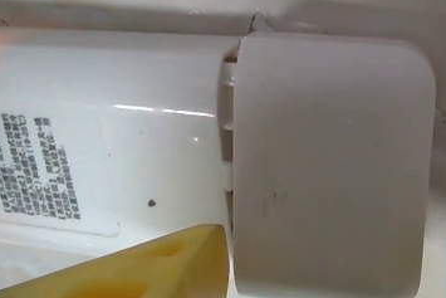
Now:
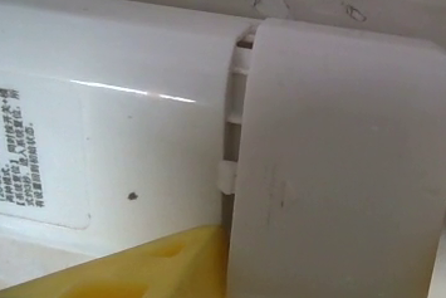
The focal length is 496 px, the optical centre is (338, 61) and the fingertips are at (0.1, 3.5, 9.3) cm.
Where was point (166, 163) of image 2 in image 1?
[176, 171]
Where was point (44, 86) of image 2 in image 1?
[69, 112]
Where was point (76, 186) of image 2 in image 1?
[104, 199]
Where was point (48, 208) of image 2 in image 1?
[84, 219]
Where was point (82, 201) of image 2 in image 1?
[111, 211]
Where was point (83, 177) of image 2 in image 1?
[110, 190]
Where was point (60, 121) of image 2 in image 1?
[86, 141]
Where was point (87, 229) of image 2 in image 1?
[118, 236]
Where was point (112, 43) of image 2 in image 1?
[122, 70]
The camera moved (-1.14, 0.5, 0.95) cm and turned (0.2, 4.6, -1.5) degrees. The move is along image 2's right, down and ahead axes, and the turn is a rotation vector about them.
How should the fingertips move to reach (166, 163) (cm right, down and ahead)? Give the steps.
In image 1: (176, 171)
Lens distortion: small
Without the rotation = (176, 171) rotated by (-0.2, -4.6, 1.5) degrees = (128, 171)
Shift in x = 128 − 166 = -38 px
Pixels from centre = 128 − 338 = -210 px
Depth = (focal length × move right − pixels from centre × move ahead) / shift = (496 × (-1.14) − (-210) × 0.95) / (-38) = (-565.44 − (-199.5)) / (-38) = -365.94 / (-38) = 9.6 cm
Right of the camera = (x − centre x) × depth / focal length = (166 − 338) × 9.6 / 496 = -3.3 cm
Down from the camera = (y − centre y) × depth / focal length = (163 − 61) × 9.6 / 496 = 2.0 cm
Offset = (right, down, depth) − fingertips = (-3.3, 2.0, 9.6) − (0.1, 3.5, 9.3) = (-3.4, -1.5, 0.3) cm
If I closed now, would that point be between the fingertips? maybe
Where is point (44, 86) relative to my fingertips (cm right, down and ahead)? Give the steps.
In image 1: (69, 112)
Lens distortion: small
Without the rotation = (69, 112) rotated by (-0.2, -4.6, 1.5) degrees = (14, 108)
Shift in x = 14 − 44 = -30 px
Pixels from centre = 14 − 338 = -324 px
Depth = (focal length × move right − pixels from centre × move ahead) / shift = (496 × (-1.14) − (-324) × 0.95) / (-30) = (-565.44 − (-307.8)) / (-30) = -257.64 / (-30) = 8.6 cm
Right of the camera = (x − centre x) × depth / focal length = (44 − 338) × 8.6 / 496 = -5.1 cm
Down from the camera = (y − centre y) × depth / focal length = (86 − 61) × 8.6 / 496 = 0.4 cm
Offset = (right, down, depth) − fingertips = (-5.1, 0.4, 8.6) − (0.1, 3.5, 9.3) = (-5.2, -3.1, -0.7) cm
If I closed now, would that point be between the fingertips? no
